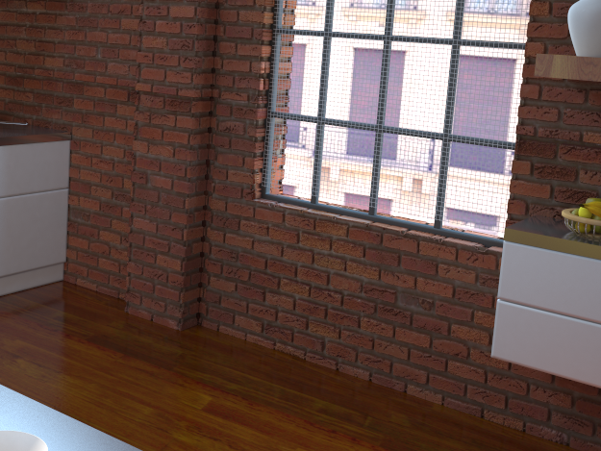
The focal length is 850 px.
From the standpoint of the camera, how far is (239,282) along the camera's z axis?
417 centimetres

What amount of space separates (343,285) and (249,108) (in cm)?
94

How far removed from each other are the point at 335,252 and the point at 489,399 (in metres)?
0.89

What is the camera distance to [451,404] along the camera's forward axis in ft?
11.9

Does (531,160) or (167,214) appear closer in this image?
(531,160)

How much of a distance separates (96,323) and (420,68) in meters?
3.95

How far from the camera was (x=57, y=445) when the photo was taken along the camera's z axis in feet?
3.90

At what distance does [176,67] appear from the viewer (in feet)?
13.2

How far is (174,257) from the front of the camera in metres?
4.20

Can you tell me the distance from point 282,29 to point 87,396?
1828mm

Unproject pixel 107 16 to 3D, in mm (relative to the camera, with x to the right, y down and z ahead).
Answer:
(-1034, -1115, 4401)

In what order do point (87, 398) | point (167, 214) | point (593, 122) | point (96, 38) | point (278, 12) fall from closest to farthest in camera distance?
point (593, 122)
point (87, 398)
point (278, 12)
point (167, 214)
point (96, 38)

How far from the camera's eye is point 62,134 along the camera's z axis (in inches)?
181

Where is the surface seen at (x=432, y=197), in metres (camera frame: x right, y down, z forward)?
(1.11, -0.24, 7.26)

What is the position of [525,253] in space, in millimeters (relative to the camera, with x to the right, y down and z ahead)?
(777, 92, 3009)

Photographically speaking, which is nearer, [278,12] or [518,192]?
[518,192]

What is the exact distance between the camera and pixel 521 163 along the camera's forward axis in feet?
10.9

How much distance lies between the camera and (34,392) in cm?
341

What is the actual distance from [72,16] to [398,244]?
2259mm

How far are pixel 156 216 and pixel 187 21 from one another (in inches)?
38.7

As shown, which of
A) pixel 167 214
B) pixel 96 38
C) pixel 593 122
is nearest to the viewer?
pixel 593 122

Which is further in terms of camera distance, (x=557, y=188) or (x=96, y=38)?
(x=96, y=38)

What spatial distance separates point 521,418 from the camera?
11.4 feet
